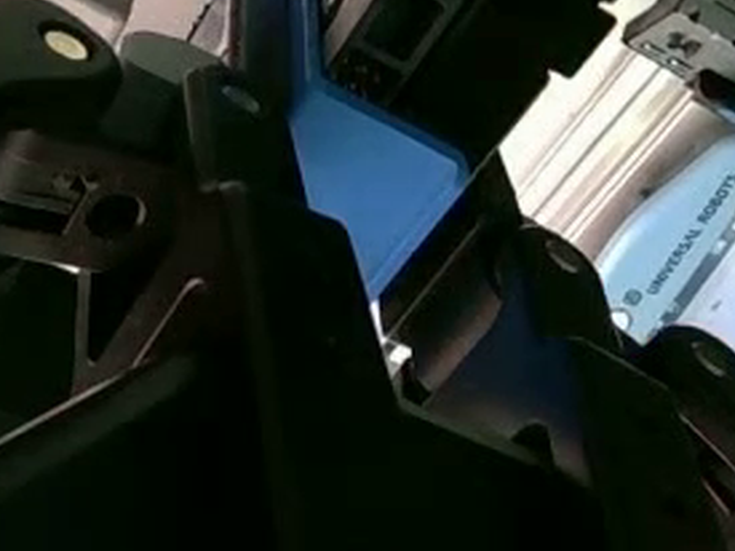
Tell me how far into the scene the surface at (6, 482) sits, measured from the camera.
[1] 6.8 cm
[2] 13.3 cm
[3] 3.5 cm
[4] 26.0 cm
[1] 6.8 cm
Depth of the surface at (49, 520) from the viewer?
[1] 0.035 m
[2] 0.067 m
[2] 0.067 m
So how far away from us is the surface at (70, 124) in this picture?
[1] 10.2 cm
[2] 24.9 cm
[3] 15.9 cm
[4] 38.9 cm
[1] 10.2 cm
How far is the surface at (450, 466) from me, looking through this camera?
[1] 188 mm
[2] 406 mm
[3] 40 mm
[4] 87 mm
[4] 87 mm
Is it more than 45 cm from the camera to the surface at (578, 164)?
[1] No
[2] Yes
[2] Yes
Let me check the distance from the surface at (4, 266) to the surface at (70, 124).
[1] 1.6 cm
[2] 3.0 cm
[1] 1.6 cm
